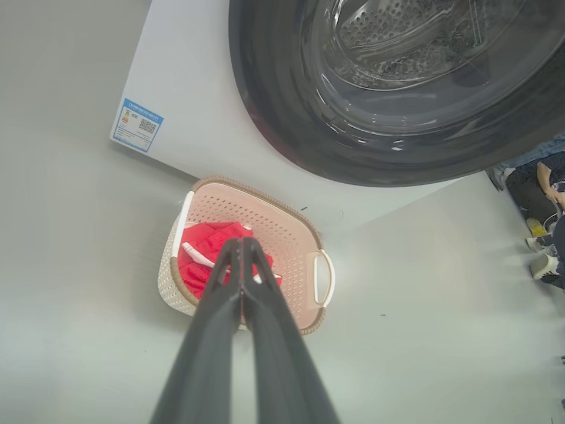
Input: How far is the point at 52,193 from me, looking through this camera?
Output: It's roughly 44 cm from the lens.
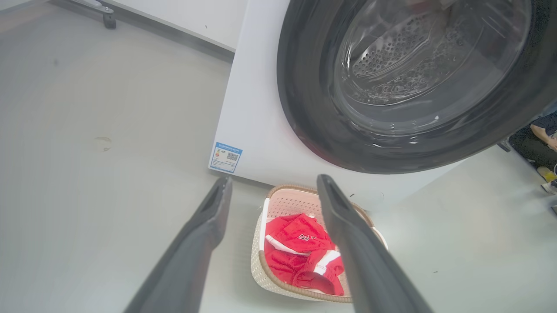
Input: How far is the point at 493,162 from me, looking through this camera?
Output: It's roughly 165 cm from the lens.
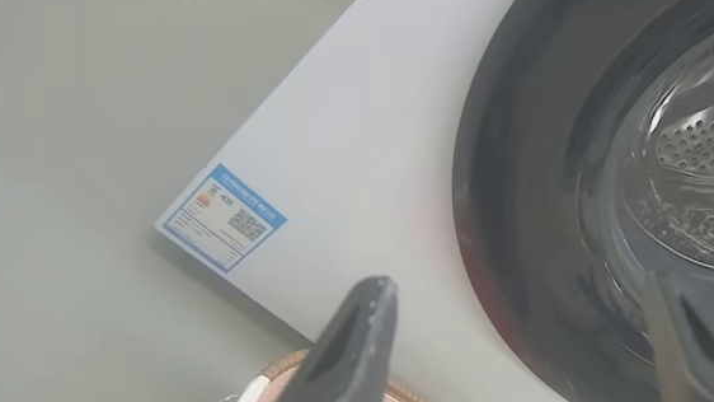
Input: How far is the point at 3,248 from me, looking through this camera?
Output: It's roughly 57 cm from the lens.
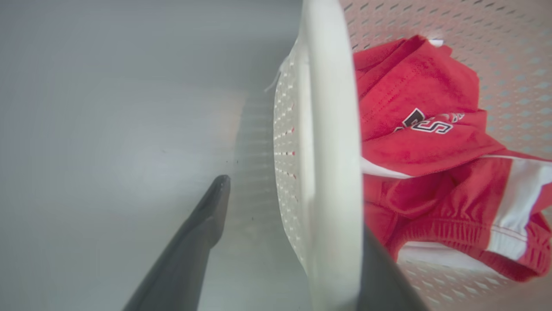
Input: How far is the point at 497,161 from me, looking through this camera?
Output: It's roughly 14 cm from the lens.
